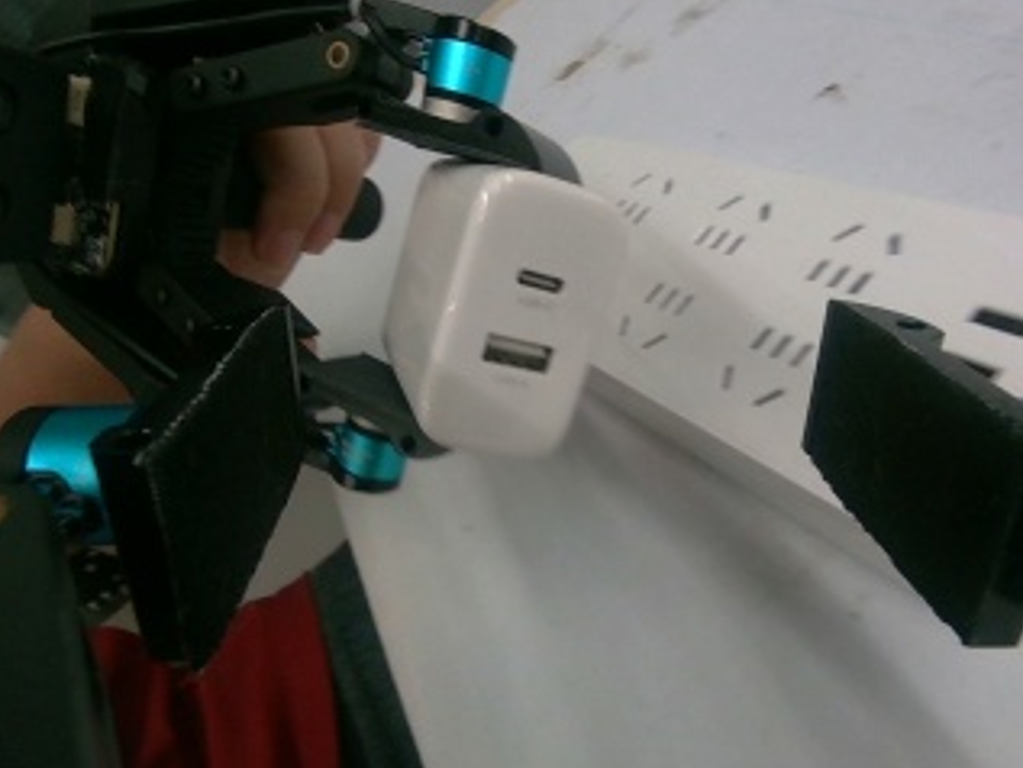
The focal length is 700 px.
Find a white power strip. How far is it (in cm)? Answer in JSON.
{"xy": [782, 272], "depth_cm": 20.0}
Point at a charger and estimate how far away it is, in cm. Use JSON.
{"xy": [501, 314], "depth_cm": 11.8}
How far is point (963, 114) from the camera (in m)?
0.234
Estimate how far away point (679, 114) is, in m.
0.321
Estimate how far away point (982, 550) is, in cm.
7.8
